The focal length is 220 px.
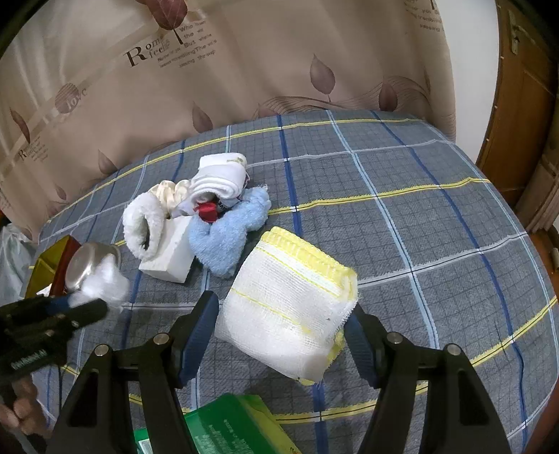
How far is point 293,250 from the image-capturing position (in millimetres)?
112

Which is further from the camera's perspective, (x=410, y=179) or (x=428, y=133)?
(x=428, y=133)

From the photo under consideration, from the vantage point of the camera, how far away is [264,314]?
0.104 m

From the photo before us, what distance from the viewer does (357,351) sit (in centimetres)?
7.8

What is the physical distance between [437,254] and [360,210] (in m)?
0.103

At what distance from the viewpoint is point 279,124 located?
409mm

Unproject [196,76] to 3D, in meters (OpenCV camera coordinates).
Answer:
(-0.158, -0.293, 0.330)

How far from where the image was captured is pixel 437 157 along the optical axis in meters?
0.283

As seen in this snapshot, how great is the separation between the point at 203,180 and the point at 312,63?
0.346 meters

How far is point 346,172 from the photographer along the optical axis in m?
0.295

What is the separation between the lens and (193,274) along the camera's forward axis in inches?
9.04

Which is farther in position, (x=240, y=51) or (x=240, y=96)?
(x=240, y=96)

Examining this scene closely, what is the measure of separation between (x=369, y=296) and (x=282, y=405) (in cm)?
12.0

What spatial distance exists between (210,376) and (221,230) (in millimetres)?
138

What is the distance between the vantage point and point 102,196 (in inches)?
16.40

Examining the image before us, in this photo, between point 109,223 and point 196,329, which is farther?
point 109,223

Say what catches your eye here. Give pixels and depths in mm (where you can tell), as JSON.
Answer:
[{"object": "green box", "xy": [229, 428]}, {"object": "beige curtain", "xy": [243, 66], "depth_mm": 340}, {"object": "round table", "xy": [422, 209], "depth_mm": 228}, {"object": "wooden door", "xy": [522, 102]}]

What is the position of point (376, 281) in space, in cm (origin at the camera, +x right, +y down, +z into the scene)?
(9.1, 5.0, 18.7)
